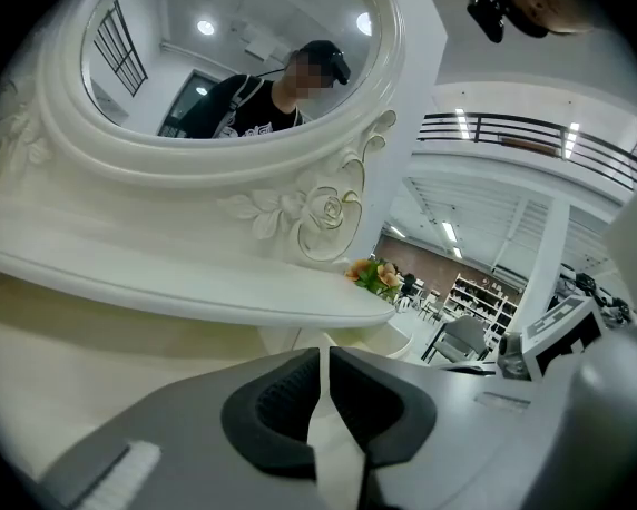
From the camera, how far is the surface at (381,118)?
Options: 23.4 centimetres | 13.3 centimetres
23.4 centimetres
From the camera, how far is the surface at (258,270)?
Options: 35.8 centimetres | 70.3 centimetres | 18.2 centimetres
18.2 centimetres
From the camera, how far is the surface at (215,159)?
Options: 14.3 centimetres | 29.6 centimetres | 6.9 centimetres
14.3 centimetres
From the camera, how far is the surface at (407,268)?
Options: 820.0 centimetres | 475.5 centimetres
475.5 centimetres
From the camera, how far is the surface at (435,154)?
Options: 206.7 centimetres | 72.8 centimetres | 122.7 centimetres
206.7 centimetres
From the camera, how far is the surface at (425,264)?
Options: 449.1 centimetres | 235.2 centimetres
449.1 centimetres
